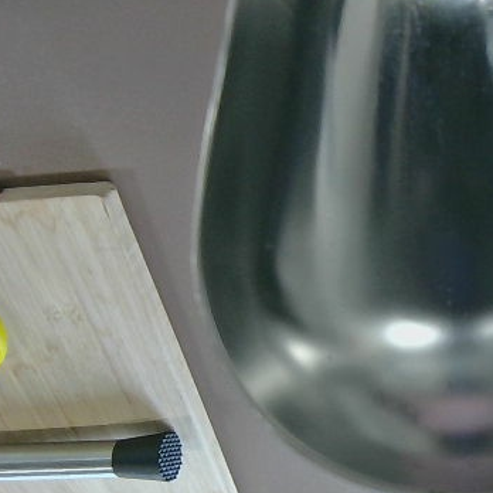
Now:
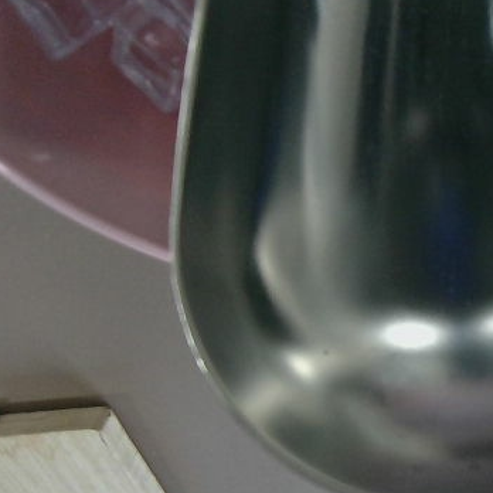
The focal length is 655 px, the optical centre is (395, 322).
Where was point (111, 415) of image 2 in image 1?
[114, 190]
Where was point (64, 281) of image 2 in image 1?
[81, 26]
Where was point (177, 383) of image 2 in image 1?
[181, 158]
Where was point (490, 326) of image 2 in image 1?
moved
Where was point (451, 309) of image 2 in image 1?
moved
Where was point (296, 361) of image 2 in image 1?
moved
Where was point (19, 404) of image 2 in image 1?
[24, 178]
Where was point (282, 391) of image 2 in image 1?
moved
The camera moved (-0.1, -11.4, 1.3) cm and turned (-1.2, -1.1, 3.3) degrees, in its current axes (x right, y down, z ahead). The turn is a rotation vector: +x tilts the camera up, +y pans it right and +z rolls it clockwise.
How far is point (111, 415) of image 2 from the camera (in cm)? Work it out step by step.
In image 1: (114, 190)
Lens distortion: small
Without the rotation = (114, 190) rotated by (1.2, 1.1, -3.3) degrees = (120, 193)
Shift in y = 193 - 415 = -222 px
Pixels from centre = 193 - 322 = -129 px
Depth = (focal length * move down - pixels from centre * move ahead) / shift = (655 * (-11.4) - (-129) * 1.3) / (-222) = (-7467 - (-167.7)) / (-222) = -7299.3 / (-222) = 32.9 cm
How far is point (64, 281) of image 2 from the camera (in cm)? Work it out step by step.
In image 1: (81, 26)
Lens distortion: small
Without the rotation = (81, 26) rotated by (1.2, 1.1, -3.3) degrees = (77, 30)
Shift in y = 30 - 281 = -251 px
Pixels from centre = 30 - 322 = -292 px
Depth = (focal length * move down - pixels from centre * move ahead) / shift = (655 * (-11.4) - (-292) * 1.3) / (-251) = (-7467 - (-379.6)) / (-251) = -7087.4 / (-251) = 28.2 cm
